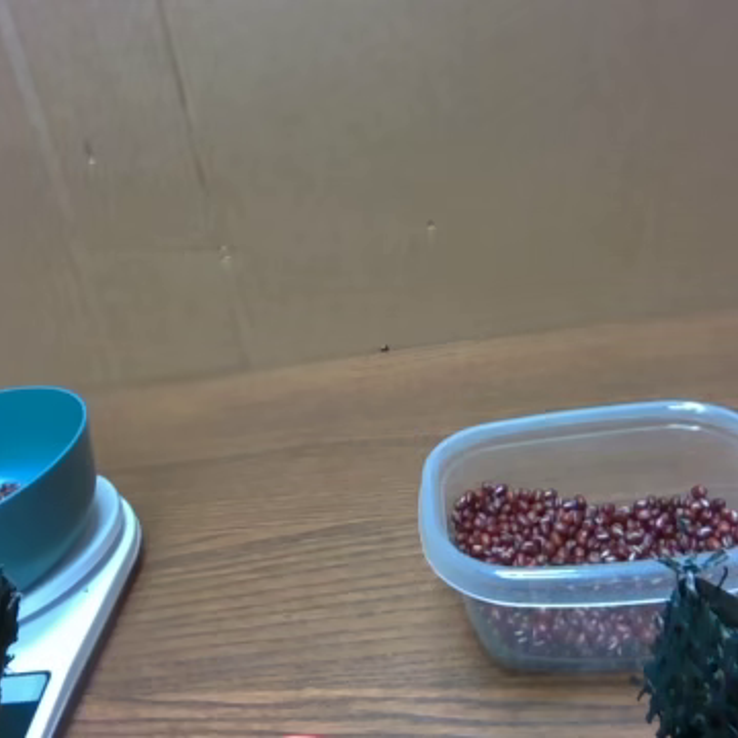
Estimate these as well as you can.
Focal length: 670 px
required lateral move for the blue bowl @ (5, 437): left
the scale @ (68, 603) offset from gripper (L/R) (cm; count right as positive): -15
the scale depth estimate (cm): 36
end effector approach distance the blue bowl (cm): 31
